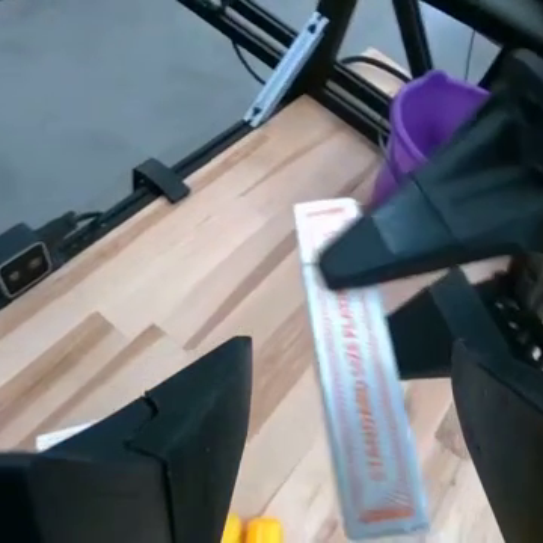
[request] Give me the side offset to the orange-and-white card pack, measured from the fingertips. Answer in cm.
[reply] right 0.3 cm
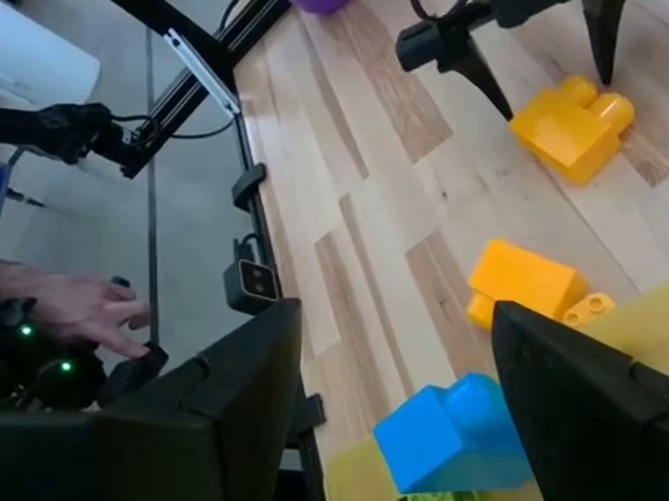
[request] Give me the side offset to the blue block near column 447, row 436, measured from the fingertips. Answer in cm.
[reply] right 2.9 cm
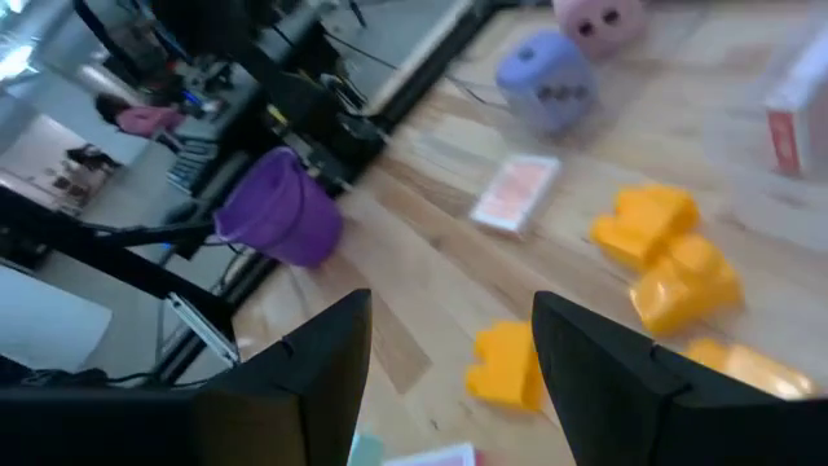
[request] Give me the side offset to the yellow block near column 505, row 381, measured from the fingertips. Answer in cm.
[reply] right 5.9 cm
